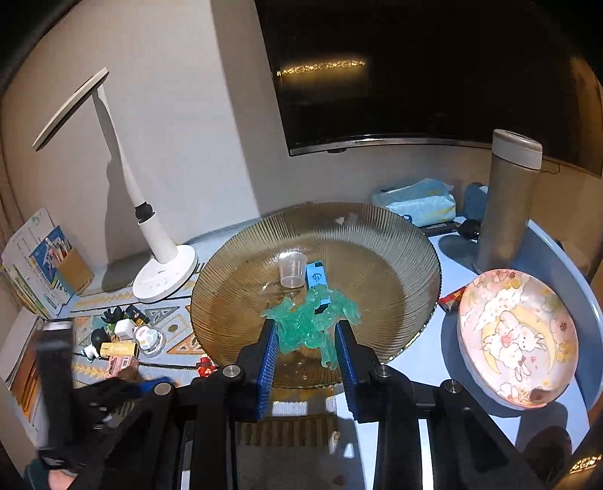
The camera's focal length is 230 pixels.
What's the camera depth reading for point 259,390?
7.3 cm
Of the two, point 157,149 and the amber ribbed dish located at 396,264, which is closest to the camera?
the amber ribbed dish located at 396,264
quick q: point 138,241 under 110 cm from the cam? (yes/no)
yes
What distance separates point 220,227 from the camera?
46.0 cm
Tell me the distance from the camera to point 349,111.
23.7 cm
Guess how far point 439,381 is from the lens.
18.0 cm
